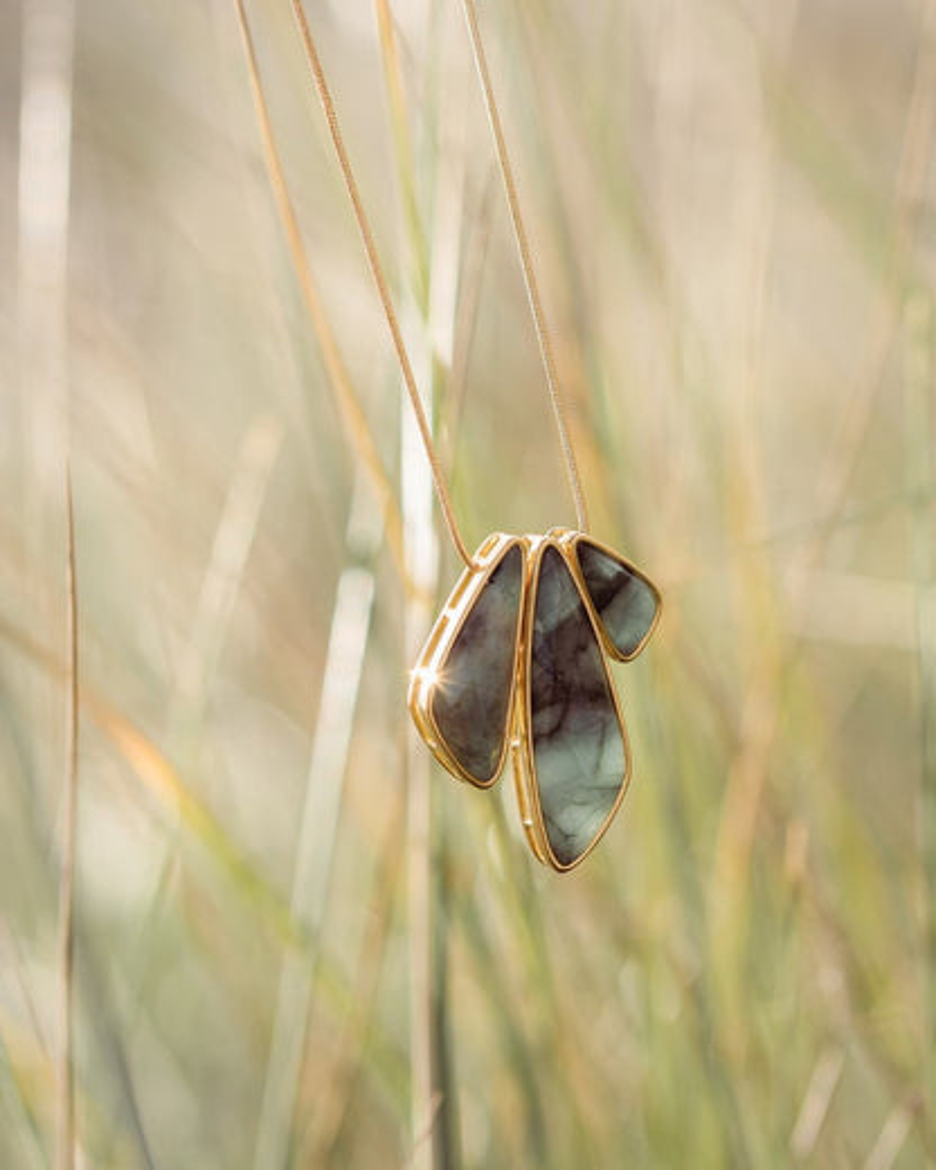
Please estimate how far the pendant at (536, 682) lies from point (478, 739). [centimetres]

about 1.2 centimetres

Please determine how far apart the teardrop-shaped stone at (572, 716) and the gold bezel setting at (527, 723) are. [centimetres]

about 0.7 centimetres

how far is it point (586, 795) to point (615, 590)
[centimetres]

about 2.5 centimetres

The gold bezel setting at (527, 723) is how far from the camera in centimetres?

about 24.0 centimetres

